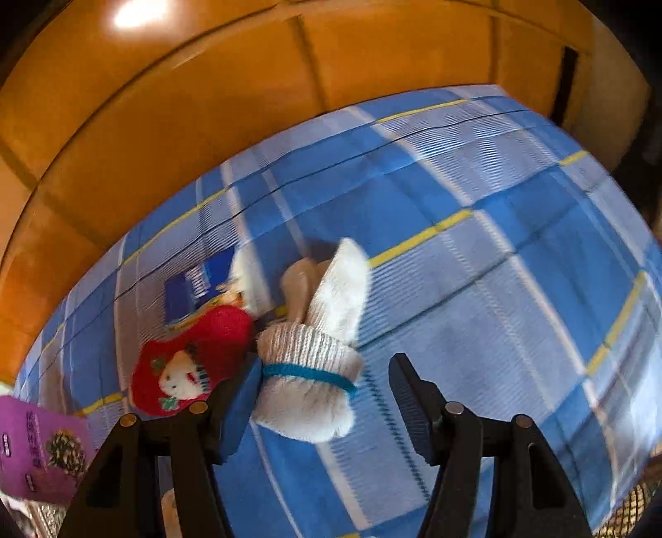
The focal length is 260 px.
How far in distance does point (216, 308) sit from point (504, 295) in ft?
0.608

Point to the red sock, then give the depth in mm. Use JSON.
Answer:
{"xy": [194, 360], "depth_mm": 133}

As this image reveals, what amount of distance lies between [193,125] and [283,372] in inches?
11.90

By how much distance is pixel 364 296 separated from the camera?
147mm

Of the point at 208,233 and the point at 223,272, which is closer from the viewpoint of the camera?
the point at 223,272

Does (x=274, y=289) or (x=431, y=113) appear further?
(x=431, y=113)

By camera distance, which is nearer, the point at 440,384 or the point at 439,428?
the point at 439,428

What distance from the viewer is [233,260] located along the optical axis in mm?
166

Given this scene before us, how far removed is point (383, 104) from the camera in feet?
0.854

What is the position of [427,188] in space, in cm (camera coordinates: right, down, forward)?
(8.4, -8.3, 18.6)

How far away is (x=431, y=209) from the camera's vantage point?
0.580 ft

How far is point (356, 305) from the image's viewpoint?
0.139 m

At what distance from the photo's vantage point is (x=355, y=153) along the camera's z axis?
0.222 metres

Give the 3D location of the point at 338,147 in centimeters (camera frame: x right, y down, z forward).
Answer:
(1.3, -14.4, 23.1)

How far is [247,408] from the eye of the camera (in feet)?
0.299

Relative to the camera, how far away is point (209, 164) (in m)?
0.286

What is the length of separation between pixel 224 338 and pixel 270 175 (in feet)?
0.560

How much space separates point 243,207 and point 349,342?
0.165 meters
